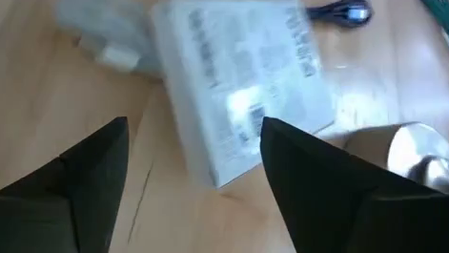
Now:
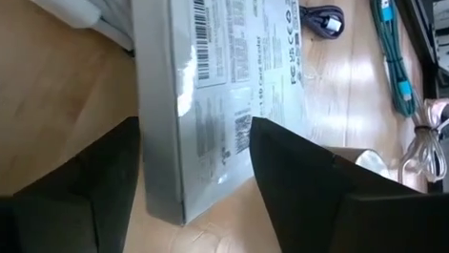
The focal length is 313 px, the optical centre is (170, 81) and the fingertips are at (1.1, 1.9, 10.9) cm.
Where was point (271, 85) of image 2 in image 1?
[282, 81]
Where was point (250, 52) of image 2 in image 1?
[254, 61]
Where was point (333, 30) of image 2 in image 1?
[357, 18]
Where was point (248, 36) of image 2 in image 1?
[250, 49]
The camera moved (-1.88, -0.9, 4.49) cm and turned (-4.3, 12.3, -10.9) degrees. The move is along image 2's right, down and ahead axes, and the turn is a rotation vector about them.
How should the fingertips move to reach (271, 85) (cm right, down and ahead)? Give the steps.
Same point in image 1: (282, 81)
Lens distortion: small
With the camera's turn undone = (282, 81) rotated by (4.3, -12.3, 10.9) degrees = (211, 72)
Shift in x = 211 - 271 = -60 px
Pixels from centre = 211 - 170 = 41 px
Depth = (focal length × move right - pixels from centre × move ahead) / shift = (313 × (-1.88) - 41 × 4.49) / (-60) = (-588.44 - 184.09) / (-60) = -772.53 / (-60) = 12.9 cm
Right of the camera = (x - centre x) × depth / focal length = (271 - 170) × 12.9 / 313 = 4.2 cm
Down from the camera = (y - centre y) × depth / focal length = (85 - 81) × 12.9 / 313 = 0.2 cm
Offset = (right, down, depth) - fingertips = (4.2, 0.2, 12.9) - (1.1, 1.9, 10.9) = (3.1, -1.7, 2.0) cm
Between the fingers? no
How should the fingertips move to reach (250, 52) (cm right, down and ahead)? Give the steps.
Same point in image 1: (254, 61)
Lens distortion: small
With the camera's turn undone = (254, 61) rotated by (4.3, -12.3, 10.9) degrees = (190, 48)
Shift in x = 190 - 250 = -60 px
Pixels from centre = 190 - 170 = 20 px
Depth = (focal length × move right - pixels from centre × move ahead) / shift = (313 × (-1.88) - 20 × 4.49) / (-60) = (-588.44 - 89.8) / (-60) = -678.24 / (-60) = 11.3 cm
Right of the camera = (x - centre x) × depth / focal length = (250 - 170) × 11.3 / 313 = 2.9 cm
Down from the camera = (y - centre y) × depth / focal length = (52 - 81) × 11.3 / 313 = -1.0 cm
Offset = (right, down, depth) - fingertips = (2.9, -1.0, 11.3) - (1.1, 1.9, 10.9) = (1.8, -2.9, 0.4) cm
Between the fingers? no
